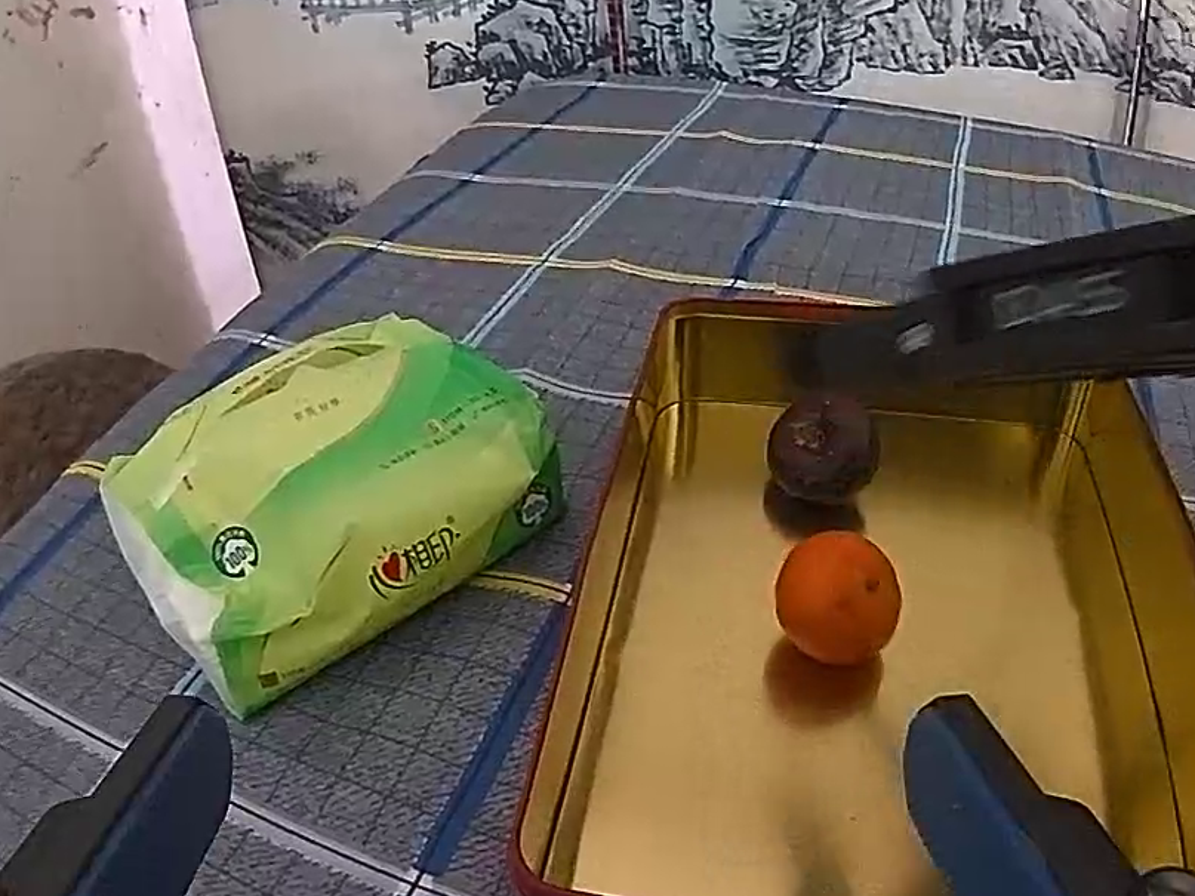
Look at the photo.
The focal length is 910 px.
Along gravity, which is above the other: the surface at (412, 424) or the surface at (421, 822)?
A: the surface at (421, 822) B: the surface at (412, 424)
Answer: B
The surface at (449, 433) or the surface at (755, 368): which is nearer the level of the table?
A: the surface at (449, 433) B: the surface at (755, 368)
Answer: B
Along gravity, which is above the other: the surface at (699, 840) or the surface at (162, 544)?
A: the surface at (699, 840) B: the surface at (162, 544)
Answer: B
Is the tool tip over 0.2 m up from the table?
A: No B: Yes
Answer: A
